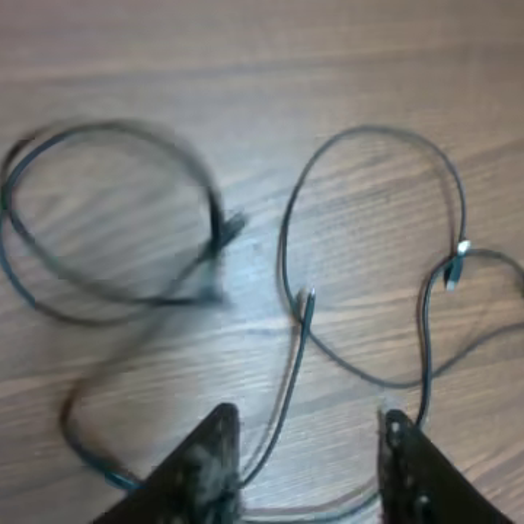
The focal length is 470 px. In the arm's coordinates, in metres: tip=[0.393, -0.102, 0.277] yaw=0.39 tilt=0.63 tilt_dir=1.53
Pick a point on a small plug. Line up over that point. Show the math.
Small plug: pixel (454, 270)
Spot straight below the gripper: (206, 343)
Error right in the image ≈ 0.216 m
Error up in the image ≈ 0.066 m
Image right, in the arm's axes = (cos(yaw), sin(yaw)) = (cos(0.39), sin(0.39)) = (0.925, 0.380)
Image up, in the arm's axes = (-sin(yaw), cos(yaw)) = (-0.380, 0.925)
Move = error right * image right + error up * image up = 0.216 * (0.925, 0.380) + 0.066 * (-0.380, 0.925) = (0.175, 0.143) m
Goal = tip + move = (0.393, -0.102) + (0.175, 0.143) = (0.568, 0.041) m
Distance to move = sqrt(0.175^2 + 0.143^2) = 0.226 m
Lined up before the move (within 0.02 m)? 0.226 >= 0.02, so no
